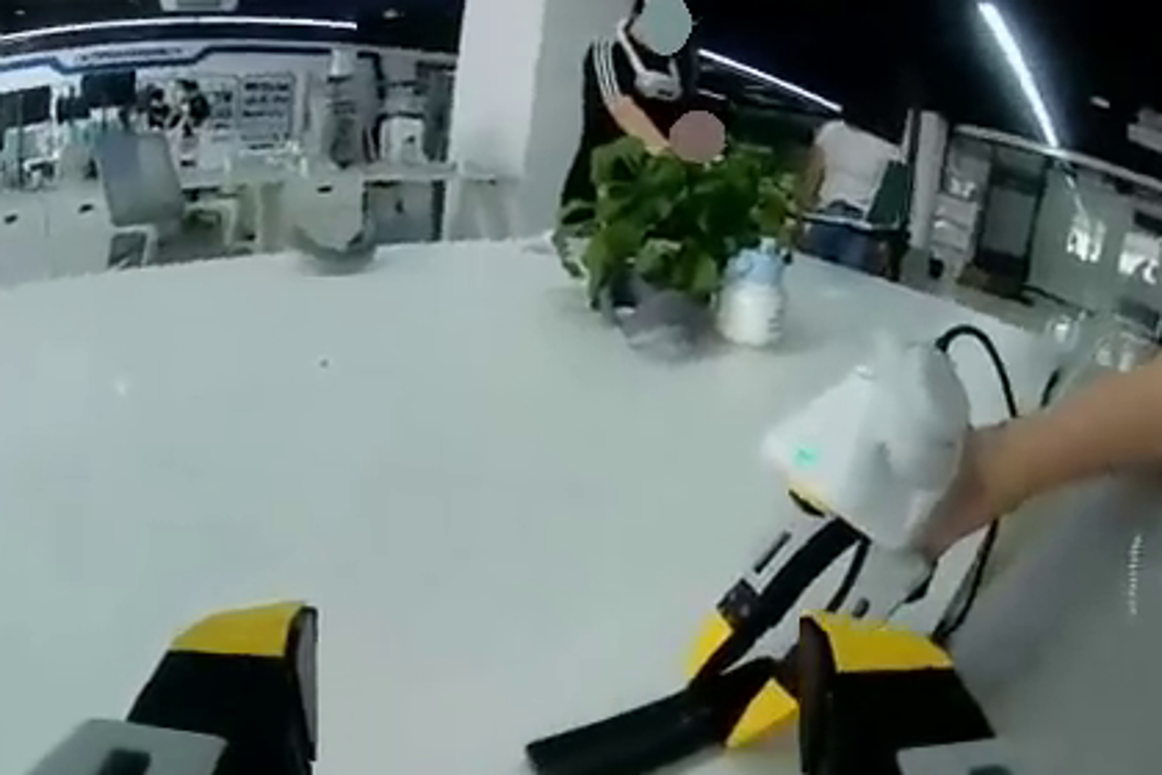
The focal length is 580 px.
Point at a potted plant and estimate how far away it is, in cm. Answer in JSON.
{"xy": [665, 220], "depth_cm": 80.4}
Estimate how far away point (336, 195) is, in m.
2.632
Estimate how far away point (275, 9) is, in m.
4.514
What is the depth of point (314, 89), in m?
4.898
